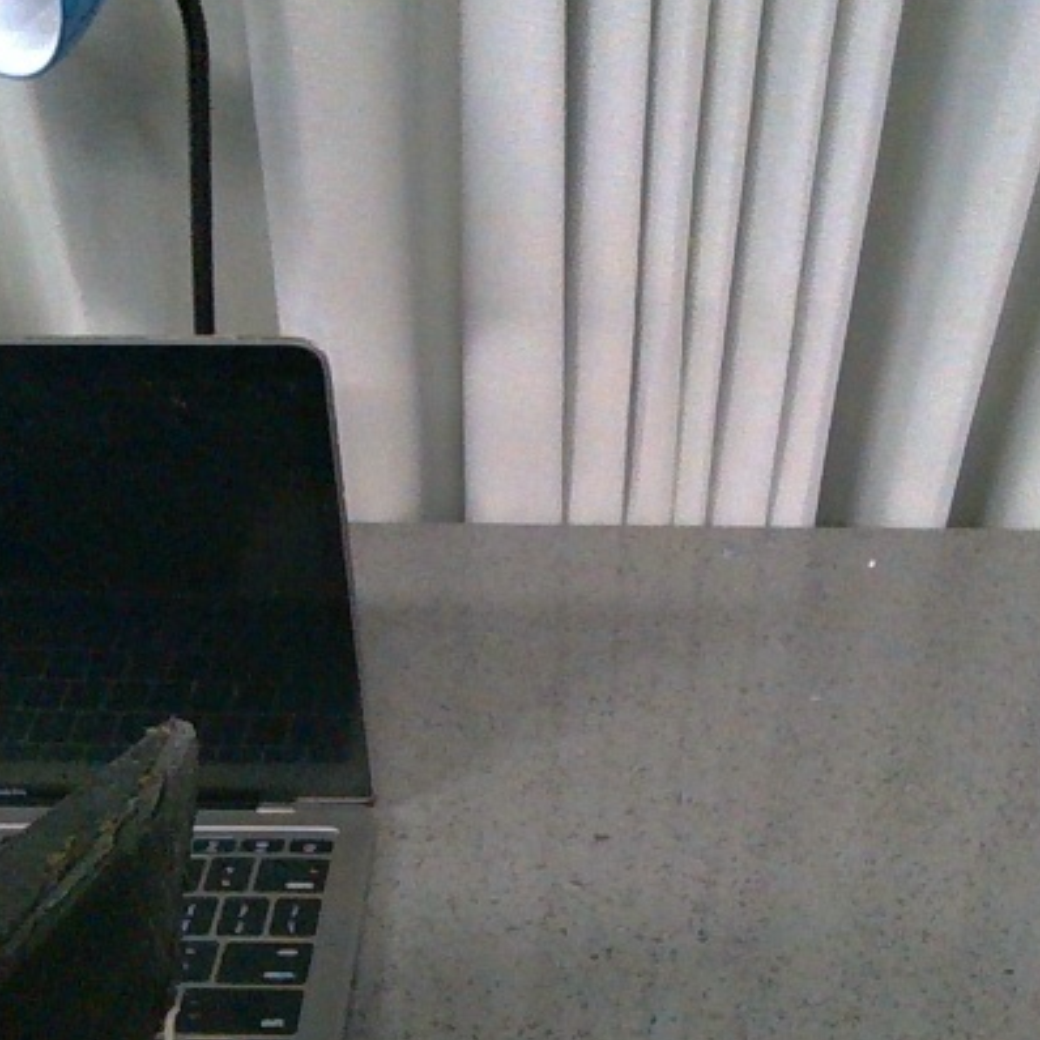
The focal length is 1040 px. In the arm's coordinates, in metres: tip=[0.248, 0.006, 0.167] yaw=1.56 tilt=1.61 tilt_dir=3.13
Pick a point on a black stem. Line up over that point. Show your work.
Black stem: pixel (199, 145)
Where the gripper would land: below the image
Offset right in the image ≈ -0.154 m
Offset up in the image ≈ 0.400 m
Image right, in the arm's axes = (cos(yaw), sin(yaw)) = (cos(1.56), sin(1.56)) = (0.011, 1.000)
Image up, in the arm's axes = (-sin(yaw), cos(yaw)) = (-1.000, 0.011)
Move = offset right × image right + offset up × image up = -0.154 × (0.011, 1.000) + 0.400 × (-1.000, 0.011) = (-0.402, -0.150) m
New position = tip + move = (0.248, 0.006) + (-0.402, -0.150) = (-0.154, -0.144) m
Distance to move = √((-0.402)² + (-0.150)²) = 0.429 m
Lined up to begin with (within 0.02 m)? 0.429 ≥ 0.02, so no
